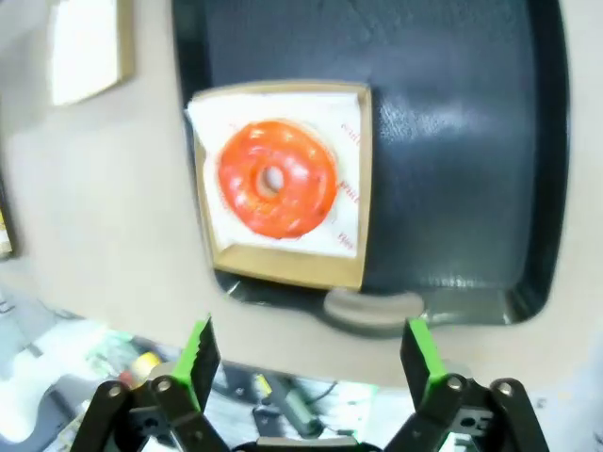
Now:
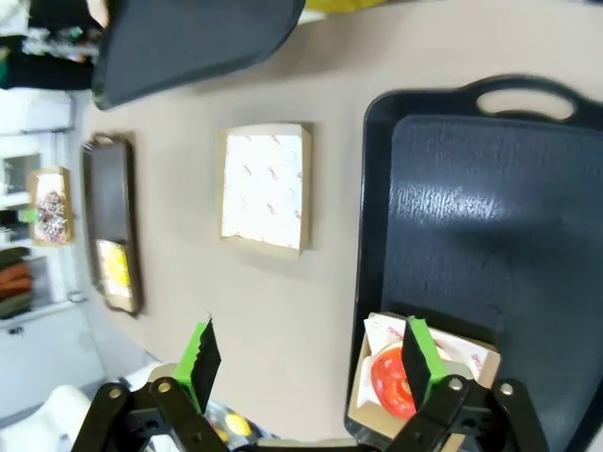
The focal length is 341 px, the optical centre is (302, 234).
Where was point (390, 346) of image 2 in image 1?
[229, 131]
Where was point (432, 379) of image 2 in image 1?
on the gripper
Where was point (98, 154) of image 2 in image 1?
out of view
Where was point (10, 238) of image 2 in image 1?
out of view
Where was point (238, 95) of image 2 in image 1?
out of view
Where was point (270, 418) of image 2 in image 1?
[153, 324]
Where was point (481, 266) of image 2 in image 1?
[322, 16]
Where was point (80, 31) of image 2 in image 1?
out of view
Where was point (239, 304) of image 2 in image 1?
[91, 183]
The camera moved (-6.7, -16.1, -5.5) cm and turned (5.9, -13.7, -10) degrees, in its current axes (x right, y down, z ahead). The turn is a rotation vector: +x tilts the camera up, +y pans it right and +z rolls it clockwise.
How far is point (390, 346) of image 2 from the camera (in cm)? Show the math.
Same point in image 1: (229, 131)
Lens distortion: too large to triangulate
Depth ~ 30.8 cm
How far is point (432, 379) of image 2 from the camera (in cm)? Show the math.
Same point in image 1: it moves with the camera, so can't triangulate
Depth ~ 9.3 cm
